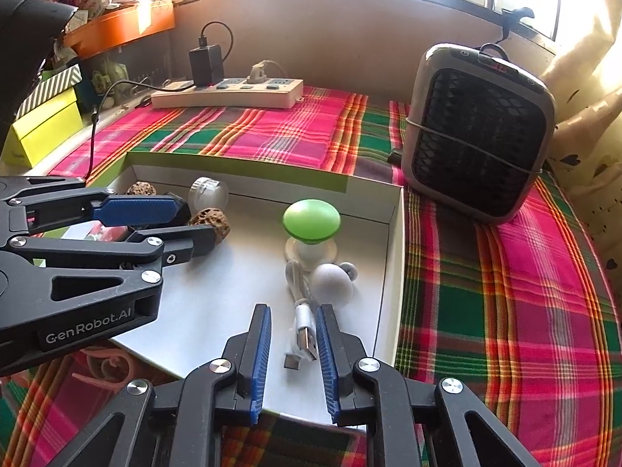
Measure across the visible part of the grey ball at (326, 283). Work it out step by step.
True size ≈ 2.3 cm
Endpoints: (309, 280), (353, 288)
Apparent size = √((353 − 309)² + (288 − 280)²) = 45 px
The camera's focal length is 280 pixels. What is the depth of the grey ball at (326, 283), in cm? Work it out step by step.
Depth = focal length × true size / apparent size = 280 × 2.3 / 45 = 14.3 cm
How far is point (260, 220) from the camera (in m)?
0.196
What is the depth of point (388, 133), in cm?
30.1
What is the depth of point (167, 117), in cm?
35.7
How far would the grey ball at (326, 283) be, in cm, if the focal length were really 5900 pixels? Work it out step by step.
Depth = focal length × true size / apparent size = 5900 × 2.3 / 45 = 301.6 cm
